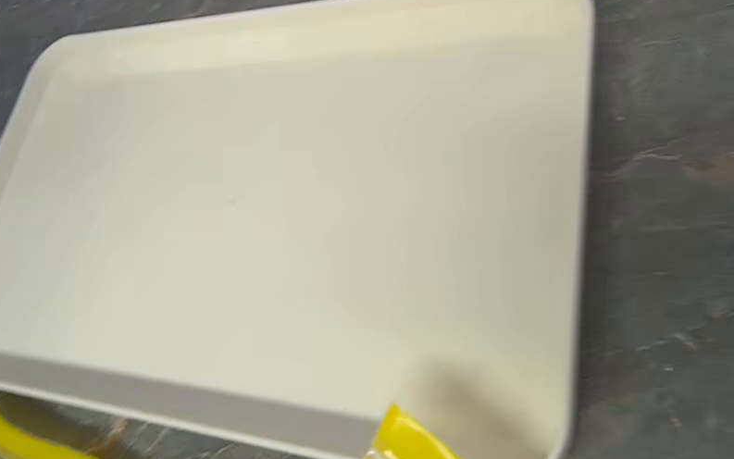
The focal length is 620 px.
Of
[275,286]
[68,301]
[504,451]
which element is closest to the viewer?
[504,451]

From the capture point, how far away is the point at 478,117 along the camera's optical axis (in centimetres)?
30.6

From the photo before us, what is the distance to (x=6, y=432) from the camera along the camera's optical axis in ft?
1.125

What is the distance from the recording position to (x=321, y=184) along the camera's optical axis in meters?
0.336

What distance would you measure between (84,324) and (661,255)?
0.314m

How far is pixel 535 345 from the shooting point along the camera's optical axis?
0.259 m

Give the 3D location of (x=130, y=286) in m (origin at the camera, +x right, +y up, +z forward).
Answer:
(-0.138, -0.030, 0.369)

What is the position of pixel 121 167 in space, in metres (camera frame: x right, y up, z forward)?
(-0.160, 0.039, 0.407)

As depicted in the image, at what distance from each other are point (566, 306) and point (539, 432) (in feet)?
0.157

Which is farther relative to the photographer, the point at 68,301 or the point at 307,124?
the point at 68,301

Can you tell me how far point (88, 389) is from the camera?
355 mm

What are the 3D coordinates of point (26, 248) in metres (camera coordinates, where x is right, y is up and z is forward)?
(-0.225, -0.010, 0.416)

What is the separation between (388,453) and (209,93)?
0.251m

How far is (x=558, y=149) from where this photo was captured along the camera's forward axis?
11.15 inches

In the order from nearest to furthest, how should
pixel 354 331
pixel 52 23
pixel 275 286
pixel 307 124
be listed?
pixel 354 331
pixel 275 286
pixel 307 124
pixel 52 23

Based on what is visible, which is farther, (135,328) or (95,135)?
(95,135)

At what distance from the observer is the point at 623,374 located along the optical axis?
9.72 inches

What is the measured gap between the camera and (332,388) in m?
0.292

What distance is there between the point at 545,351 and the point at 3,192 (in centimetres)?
38.4

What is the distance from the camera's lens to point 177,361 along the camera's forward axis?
0.336 metres

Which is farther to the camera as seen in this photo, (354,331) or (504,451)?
(354,331)

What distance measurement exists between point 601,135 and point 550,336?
0.300ft

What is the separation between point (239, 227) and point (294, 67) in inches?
3.84
